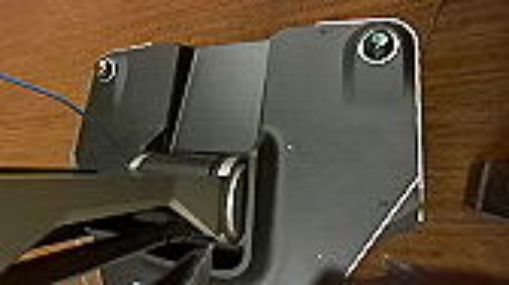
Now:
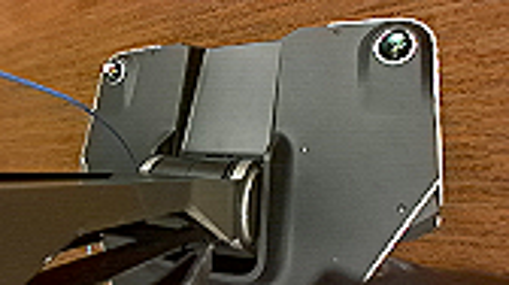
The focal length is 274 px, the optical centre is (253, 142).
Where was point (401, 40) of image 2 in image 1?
[383, 41]
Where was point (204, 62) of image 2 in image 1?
[194, 61]
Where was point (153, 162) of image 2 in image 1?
[141, 159]
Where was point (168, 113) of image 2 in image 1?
[158, 111]
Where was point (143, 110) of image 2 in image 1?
[134, 108]
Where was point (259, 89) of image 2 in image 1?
[247, 88]
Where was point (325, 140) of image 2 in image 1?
[311, 138]
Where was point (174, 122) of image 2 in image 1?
[164, 120]
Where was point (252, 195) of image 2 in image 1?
[238, 191]
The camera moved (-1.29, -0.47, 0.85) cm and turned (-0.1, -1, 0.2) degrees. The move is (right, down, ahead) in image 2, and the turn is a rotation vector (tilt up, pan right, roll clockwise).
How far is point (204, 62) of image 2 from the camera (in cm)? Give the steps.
In image 1: (194, 61)
Lens distortion: small
With the camera's turn undone = (194, 61) rotated by (0.1, 1, -0.2) degrees = (199, 61)
Disparity in x = 199 - 204 = -5 px, too small to triangulate
Depth by eye: about 57.0 cm
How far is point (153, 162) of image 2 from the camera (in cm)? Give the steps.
In image 1: (141, 159)
Lens distortion: small
With the camera's turn undone = (141, 159) rotated by (0.1, 1, -0.2) degrees = (147, 159)
Disparity in x = 147 - 153 = -6 px, too small to triangulate
Depth by eye: about 40.2 cm
